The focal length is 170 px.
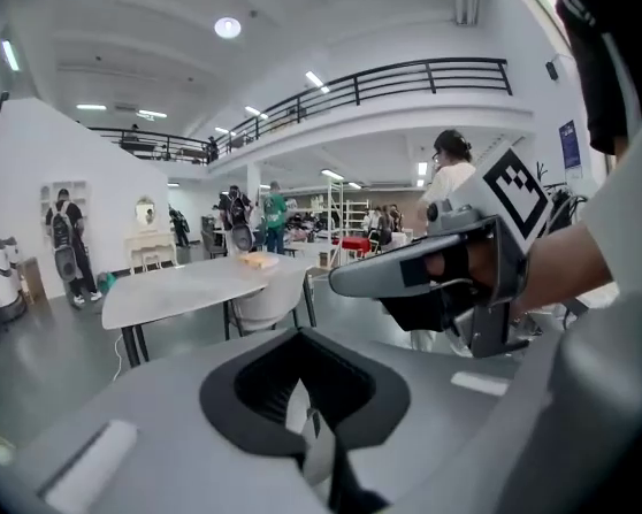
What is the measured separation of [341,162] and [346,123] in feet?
7.076

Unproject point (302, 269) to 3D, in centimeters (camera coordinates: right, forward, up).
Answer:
(-10.2, 93.1, -7.0)

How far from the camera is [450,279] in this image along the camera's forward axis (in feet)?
0.336

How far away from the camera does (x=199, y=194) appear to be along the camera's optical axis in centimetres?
423.3

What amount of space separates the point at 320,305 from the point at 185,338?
1484mm

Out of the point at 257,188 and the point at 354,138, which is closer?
the point at 354,138

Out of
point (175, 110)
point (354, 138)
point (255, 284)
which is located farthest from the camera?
point (175, 110)

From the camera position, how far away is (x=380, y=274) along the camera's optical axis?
0.118 meters

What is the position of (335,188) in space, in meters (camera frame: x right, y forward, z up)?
(0.304, 3.257, 1.355)

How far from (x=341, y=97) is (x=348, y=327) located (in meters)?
3.636

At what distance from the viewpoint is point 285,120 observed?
10.108 feet

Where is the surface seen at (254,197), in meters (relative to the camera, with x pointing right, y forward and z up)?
(-1.519, 3.665, 1.394)

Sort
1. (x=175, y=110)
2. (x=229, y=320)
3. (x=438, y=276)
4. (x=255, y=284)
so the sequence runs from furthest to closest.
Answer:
(x=175, y=110) → (x=229, y=320) → (x=255, y=284) → (x=438, y=276)

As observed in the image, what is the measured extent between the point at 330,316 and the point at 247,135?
180.47 inches

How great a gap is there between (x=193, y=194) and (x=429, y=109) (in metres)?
5.754

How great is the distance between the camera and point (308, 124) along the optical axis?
2.402 m

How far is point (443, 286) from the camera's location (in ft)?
0.344

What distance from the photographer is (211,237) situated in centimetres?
275.4

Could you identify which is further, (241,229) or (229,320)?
(241,229)

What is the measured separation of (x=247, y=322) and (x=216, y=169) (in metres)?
4.861

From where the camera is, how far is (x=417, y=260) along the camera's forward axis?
0.109 meters

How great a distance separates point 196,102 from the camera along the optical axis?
3.201 meters

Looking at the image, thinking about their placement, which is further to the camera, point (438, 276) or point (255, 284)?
point (255, 284)
